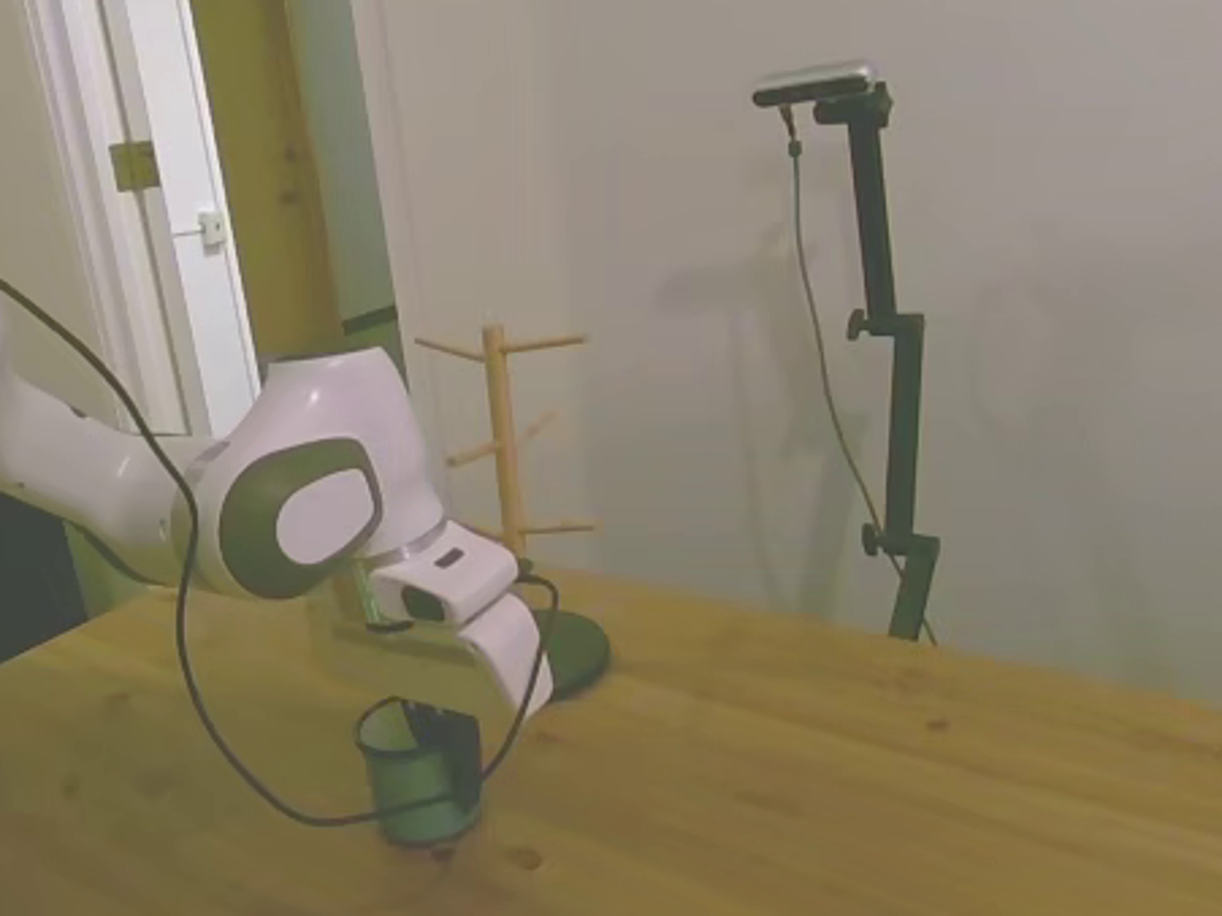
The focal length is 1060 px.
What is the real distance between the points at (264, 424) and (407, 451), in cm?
9.6
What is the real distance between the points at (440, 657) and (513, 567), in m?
0.079
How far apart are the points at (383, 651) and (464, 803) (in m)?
0.128
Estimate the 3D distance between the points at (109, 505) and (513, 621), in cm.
25.9
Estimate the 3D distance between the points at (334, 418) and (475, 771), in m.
0.290
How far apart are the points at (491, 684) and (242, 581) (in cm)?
17.9
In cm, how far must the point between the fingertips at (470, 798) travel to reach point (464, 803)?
1.3
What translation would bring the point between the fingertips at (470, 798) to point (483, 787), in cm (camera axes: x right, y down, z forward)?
1.0, -0.9, -0.4
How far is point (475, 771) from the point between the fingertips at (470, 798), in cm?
2.9
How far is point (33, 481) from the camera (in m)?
0.606
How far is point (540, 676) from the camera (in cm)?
67.0
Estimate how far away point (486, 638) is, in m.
0.647
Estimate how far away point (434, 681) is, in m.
0.706
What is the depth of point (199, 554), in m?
0.598
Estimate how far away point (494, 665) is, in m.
0.652
